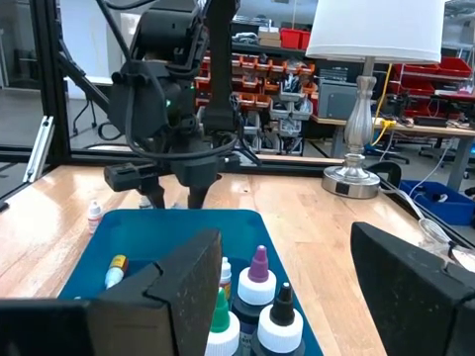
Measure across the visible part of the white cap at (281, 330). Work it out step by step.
Real size ≈ 2.6 cm
Edge pixels: (259, 327), (302, 333)
Size in the image = sqrt((302 - 259)^2 + (333 - 327)^2) = 43 px
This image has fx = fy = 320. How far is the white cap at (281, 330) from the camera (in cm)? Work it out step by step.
Depth = focal length * real size / size in the image = 320 * 2.6 / 43 = 19.3 cm
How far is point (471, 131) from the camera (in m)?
2.390
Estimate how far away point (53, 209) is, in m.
0.522
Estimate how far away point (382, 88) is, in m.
2.780
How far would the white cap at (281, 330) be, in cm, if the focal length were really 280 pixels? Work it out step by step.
Depth = focal length * real size / size in the image = 280 * 2.6 / 43 = 16.9 cm
